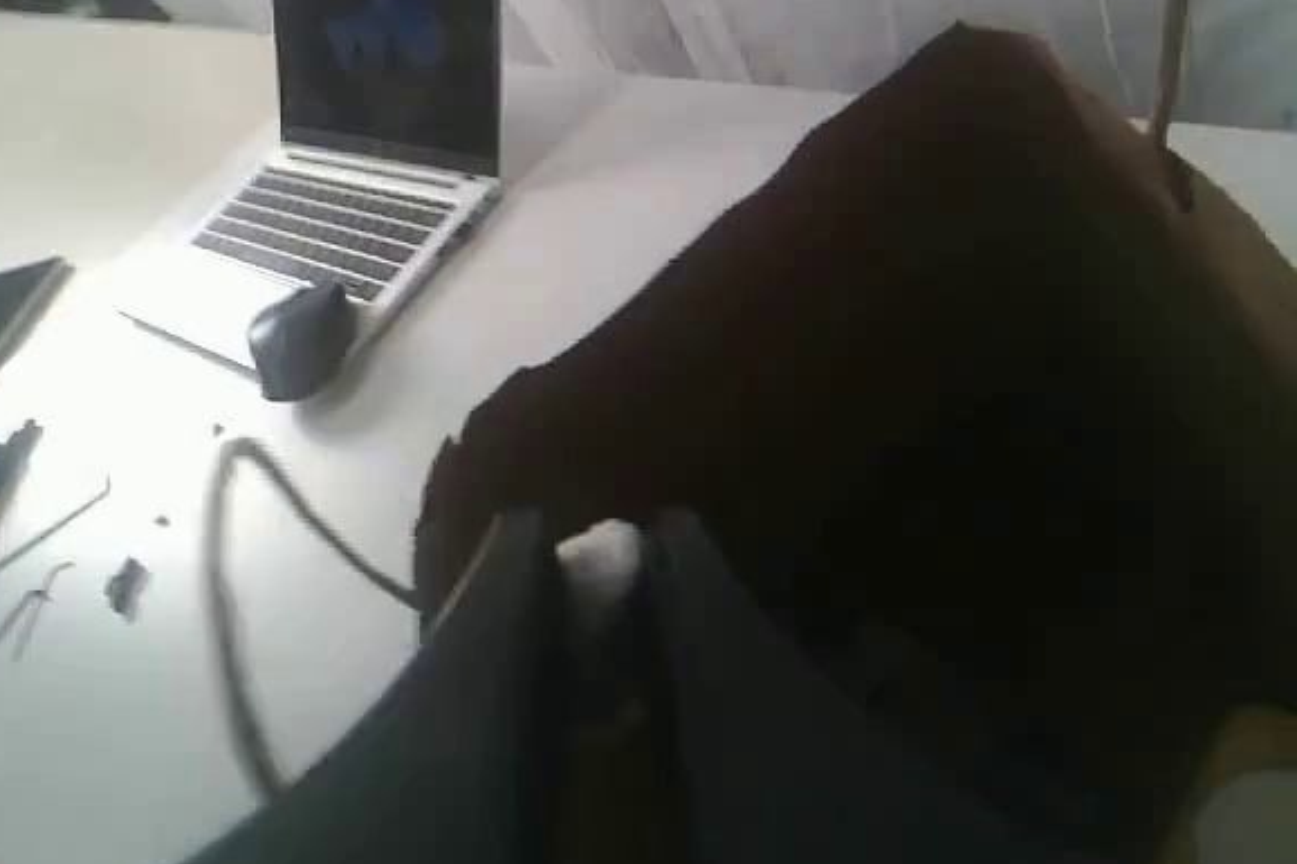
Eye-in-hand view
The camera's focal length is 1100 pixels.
> If a crop mistakenly cut the dark mouse out of the photo, which half was kept, right or left?
right
> Which way should the gripper drift, left or right, to steer clear of the dark mouse?
right
> Suppose a haze effect is added that grows stronger toward the top of the picture; which of the dark mouse or the laptop looks hazier?
the laptop
> As a diptych made by cutting this image in two, which panel shows the laptop, right or left?
left
